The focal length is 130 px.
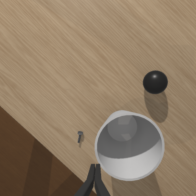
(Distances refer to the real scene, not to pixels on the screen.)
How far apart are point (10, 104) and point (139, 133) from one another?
0.788 ft

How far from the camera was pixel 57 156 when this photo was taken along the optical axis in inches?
10.41

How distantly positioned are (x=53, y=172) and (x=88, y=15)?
3.925ft

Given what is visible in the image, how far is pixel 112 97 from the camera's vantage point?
0.246 meters

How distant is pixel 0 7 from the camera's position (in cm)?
24.5

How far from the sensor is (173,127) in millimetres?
243

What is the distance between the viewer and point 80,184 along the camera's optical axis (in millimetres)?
1109

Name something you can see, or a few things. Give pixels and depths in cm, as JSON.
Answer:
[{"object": "ball", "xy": [155, 82], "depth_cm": 20.0}, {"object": "bolt", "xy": [79, 135], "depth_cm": 25.0}, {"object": "cup", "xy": [129, 146], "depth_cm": 23.1}]

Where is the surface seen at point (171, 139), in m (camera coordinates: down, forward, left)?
(0.078, 0.246, -0.138)

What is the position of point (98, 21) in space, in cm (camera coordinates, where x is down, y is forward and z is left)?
(-13.8, 23.5, -0.2)

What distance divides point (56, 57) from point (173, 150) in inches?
10.99

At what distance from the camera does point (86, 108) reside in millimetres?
252

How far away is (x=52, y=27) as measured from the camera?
0.242 meters

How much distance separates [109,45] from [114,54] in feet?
0.060

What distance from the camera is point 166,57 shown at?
0.762ft
